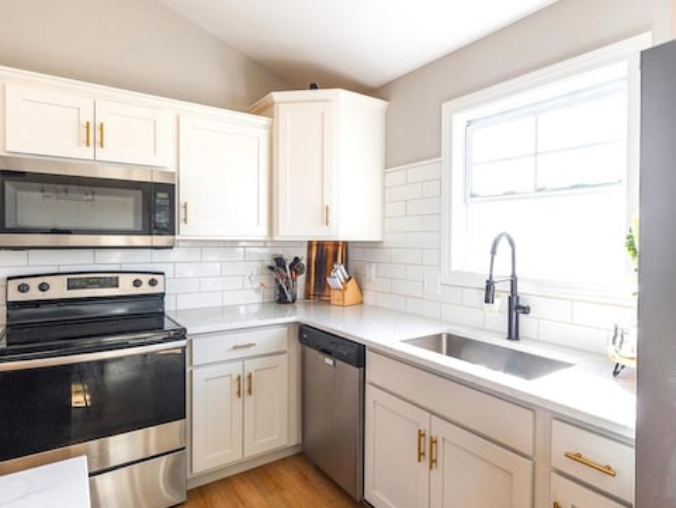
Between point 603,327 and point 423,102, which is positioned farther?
point 423,102

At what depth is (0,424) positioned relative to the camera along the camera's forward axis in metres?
1.73

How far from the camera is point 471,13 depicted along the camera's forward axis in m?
1.93

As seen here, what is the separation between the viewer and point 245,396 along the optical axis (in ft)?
7.55

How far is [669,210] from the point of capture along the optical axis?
2.34 feet

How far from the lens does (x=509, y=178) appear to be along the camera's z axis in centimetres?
208

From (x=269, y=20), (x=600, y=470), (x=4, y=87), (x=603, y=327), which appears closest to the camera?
(x=600, y=470)

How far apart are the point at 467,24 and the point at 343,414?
6.71 feet

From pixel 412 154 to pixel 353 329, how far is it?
1.18 metres

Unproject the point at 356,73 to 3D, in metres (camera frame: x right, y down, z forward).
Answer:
(0.13, -1.18, 2.71)

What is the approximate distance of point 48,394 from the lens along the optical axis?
1796 mm

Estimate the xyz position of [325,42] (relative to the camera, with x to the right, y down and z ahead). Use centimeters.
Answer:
(-7, -126, 247)

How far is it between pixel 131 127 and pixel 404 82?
1.60 m

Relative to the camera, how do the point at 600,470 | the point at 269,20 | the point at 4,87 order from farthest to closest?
1. the point at 269,20
2. the point at 4,87
3. the point at 600,470

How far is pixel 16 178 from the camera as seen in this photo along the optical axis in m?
1.90

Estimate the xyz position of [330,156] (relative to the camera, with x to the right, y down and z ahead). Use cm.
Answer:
(-4, -59, 252)

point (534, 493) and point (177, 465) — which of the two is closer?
point (534, 493)

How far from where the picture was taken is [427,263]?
242 cm

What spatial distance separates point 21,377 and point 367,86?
8.14ft

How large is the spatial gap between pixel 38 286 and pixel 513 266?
233cm

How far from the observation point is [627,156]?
4.92 ft

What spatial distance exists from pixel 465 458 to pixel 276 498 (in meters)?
1.18

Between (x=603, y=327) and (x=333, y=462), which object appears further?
(x=333, y=462)
